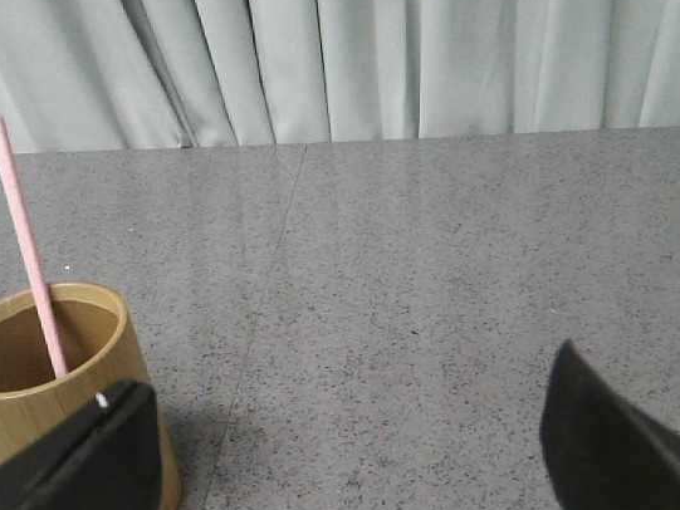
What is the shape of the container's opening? Round
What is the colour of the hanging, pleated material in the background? White or pale grey
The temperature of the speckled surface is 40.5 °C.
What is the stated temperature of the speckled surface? 40.5 °C
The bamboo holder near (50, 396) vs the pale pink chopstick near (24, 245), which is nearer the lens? the bamboo holder
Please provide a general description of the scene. A tan, cup-like container holding a thin pink stick stands at the left on a speckled grey surface. Pale curtain-like folds hang along the back, and dark, blurred gripper fingers intrude at the lower left and lower right. The rest of the surface is largely empty.
